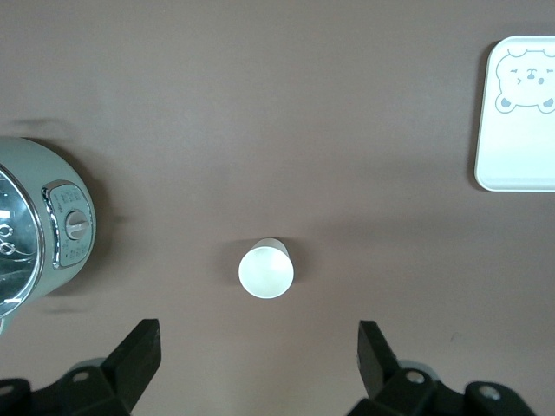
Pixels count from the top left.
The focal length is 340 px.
In this image, the bear drawing near <527, 85> is behind the lidded steel pot near <34, 226> by roughly 7.5 cm.
The camera sees the spot at pixel <199, 145> at a depth of 52.0 cm.
In this image, the depth of the spot at pixel <36, 53> is roughly 49.8 cm.
The spot at pixel <245, 143> appears at a camera distance of 51.8 cm.
